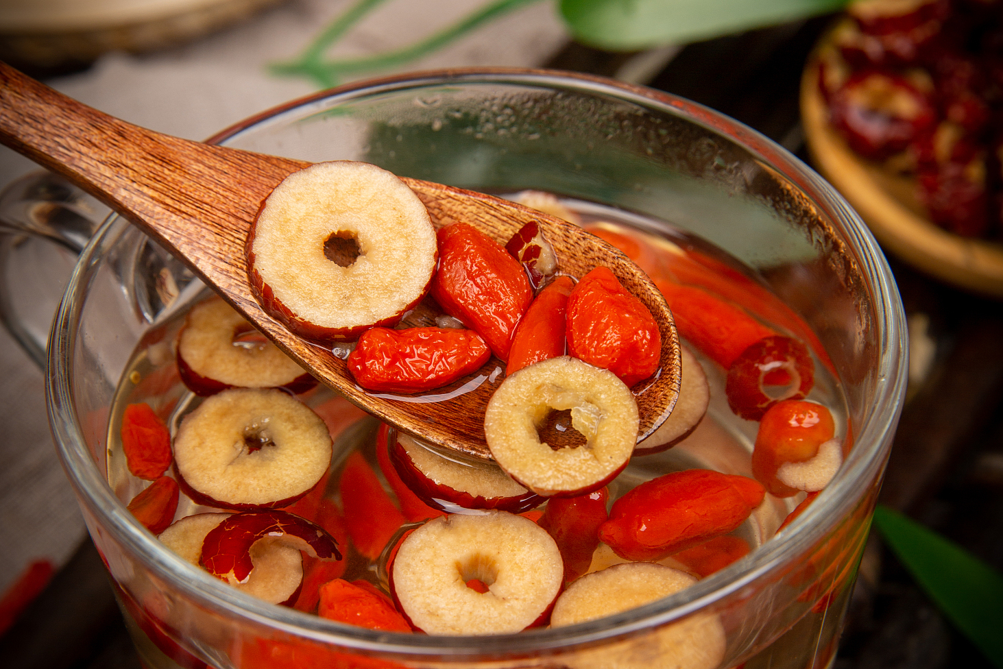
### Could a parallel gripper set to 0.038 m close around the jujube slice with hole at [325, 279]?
yep

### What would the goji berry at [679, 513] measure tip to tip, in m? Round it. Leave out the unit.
0.02

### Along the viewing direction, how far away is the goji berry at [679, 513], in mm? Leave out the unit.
136

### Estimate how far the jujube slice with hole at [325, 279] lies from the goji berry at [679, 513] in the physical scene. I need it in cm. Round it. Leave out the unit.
5

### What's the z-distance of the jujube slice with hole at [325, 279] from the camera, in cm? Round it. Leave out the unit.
14

